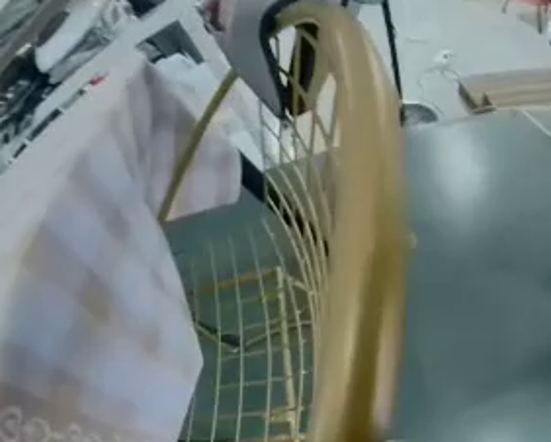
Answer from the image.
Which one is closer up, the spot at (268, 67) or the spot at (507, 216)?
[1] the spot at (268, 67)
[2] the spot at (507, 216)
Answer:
1
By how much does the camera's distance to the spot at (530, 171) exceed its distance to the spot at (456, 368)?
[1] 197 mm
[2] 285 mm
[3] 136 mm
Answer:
2
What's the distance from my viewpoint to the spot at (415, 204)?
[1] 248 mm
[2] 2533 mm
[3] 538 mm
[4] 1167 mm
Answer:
4
